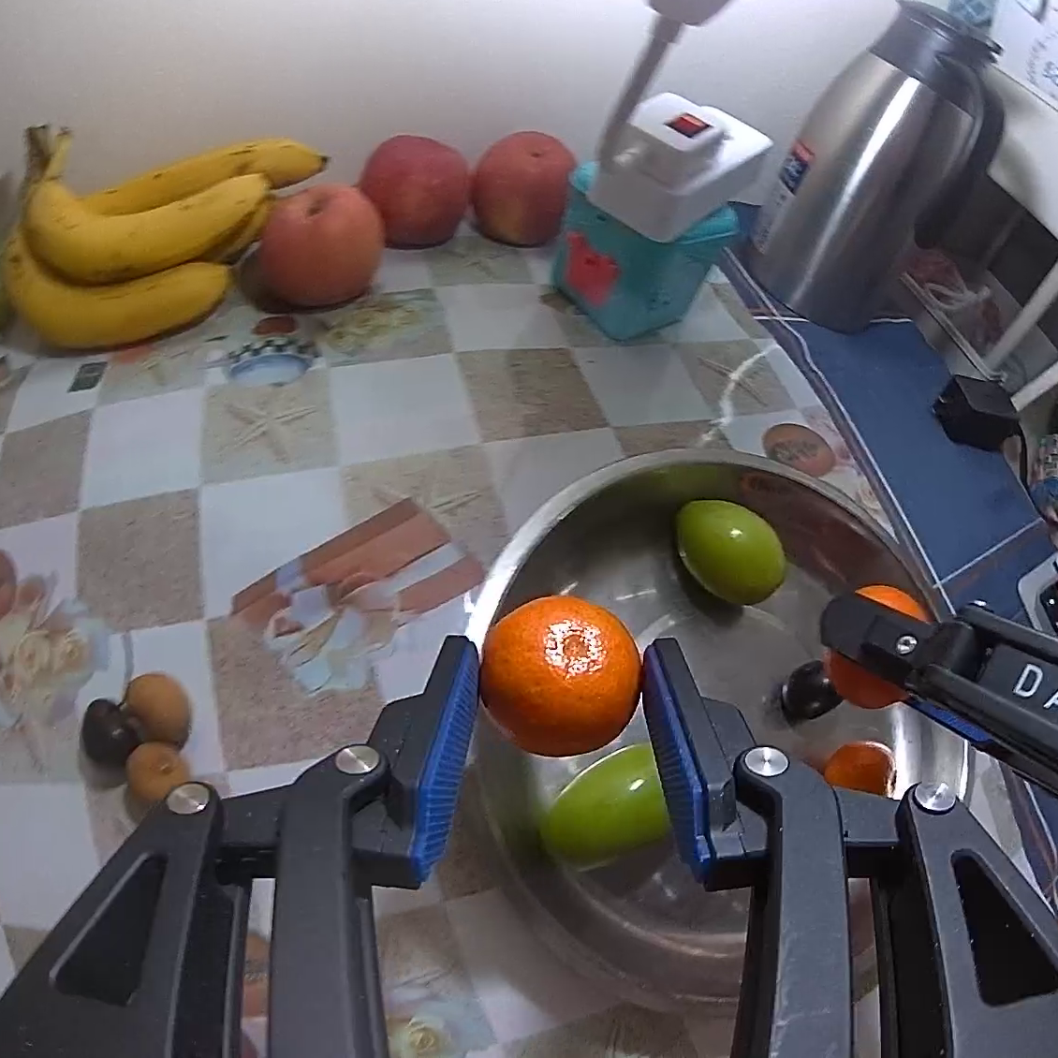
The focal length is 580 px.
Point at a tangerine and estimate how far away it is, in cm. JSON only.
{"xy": [562, 667], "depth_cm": 11.0}
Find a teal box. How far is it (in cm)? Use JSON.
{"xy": [635, 286], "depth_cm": 29.6}
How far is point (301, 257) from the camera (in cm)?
26.0
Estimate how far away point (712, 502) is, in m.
0.245
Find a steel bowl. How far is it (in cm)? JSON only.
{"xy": [635, 920], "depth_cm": 16.7}
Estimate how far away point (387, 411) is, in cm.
26.5
